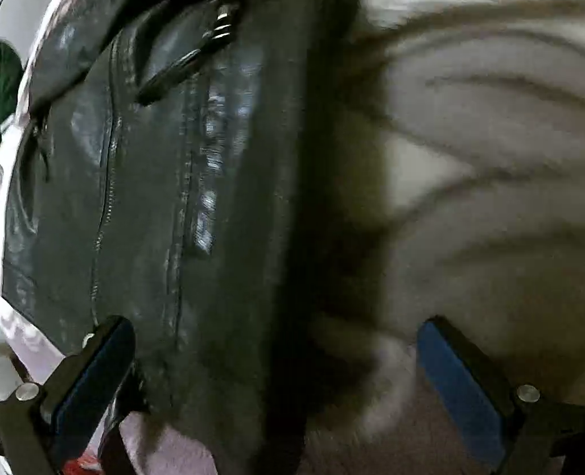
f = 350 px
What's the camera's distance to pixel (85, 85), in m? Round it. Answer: 0.21 m
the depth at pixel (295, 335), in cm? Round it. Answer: 12 cm
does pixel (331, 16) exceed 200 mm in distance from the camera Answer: no
